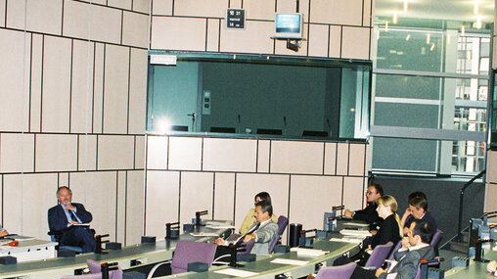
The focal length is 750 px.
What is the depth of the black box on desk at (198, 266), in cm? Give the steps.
Edge pixels: (187, 266), (209, 266)
Physical size ≈ 18.3 cm
Apparent size = 209 - 187 = 22 px
Distance from the camera = focal length * physical size / apparent size = 750 * 18.3 / 22 = 623.9 cm
